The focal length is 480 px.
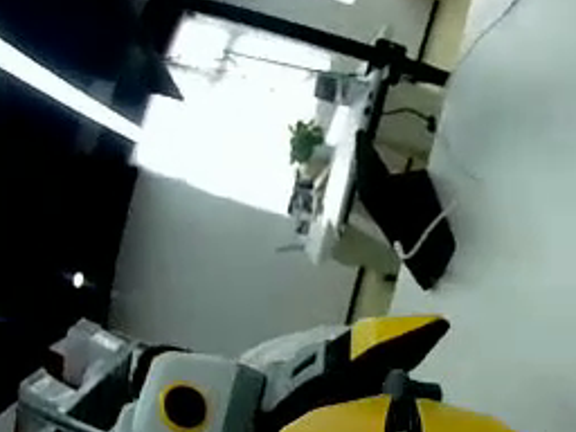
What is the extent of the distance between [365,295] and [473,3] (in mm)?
3778

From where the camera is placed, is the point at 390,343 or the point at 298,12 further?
the point at 298,12

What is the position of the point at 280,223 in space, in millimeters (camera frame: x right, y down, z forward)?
(-73, 74, 4375)

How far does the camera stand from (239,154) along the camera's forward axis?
4.327m

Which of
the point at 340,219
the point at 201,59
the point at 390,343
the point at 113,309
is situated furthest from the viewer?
the point at 113,309

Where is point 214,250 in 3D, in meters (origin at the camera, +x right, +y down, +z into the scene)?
(-0.690, 0.330, 4.443)

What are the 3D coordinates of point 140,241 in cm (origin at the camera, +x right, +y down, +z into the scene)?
(-144.6, 26.7, 450.9)

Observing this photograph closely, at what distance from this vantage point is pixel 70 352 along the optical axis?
2777 millimetres

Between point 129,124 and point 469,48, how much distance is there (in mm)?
3530

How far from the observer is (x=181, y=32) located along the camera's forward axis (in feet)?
13.769

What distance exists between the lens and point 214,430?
23.0cm

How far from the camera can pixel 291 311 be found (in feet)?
14.506

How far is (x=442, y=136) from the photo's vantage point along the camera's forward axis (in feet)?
2.172

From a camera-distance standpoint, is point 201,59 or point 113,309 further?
point 113,309

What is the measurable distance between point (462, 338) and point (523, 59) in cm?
29.1

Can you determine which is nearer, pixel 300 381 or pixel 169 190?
pixel 300 381

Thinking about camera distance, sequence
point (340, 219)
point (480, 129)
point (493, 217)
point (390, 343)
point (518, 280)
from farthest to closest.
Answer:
point (340, 219), point (480, 129), point (493, 217), point (518, 280), point (390, 343)

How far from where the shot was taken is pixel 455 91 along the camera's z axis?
0.654 metres

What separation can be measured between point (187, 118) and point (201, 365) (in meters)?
4.282

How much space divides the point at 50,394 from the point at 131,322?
247.7cm

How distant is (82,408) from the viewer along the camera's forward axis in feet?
7.586

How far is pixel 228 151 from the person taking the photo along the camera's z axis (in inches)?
170.54

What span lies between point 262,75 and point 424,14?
1.674 m
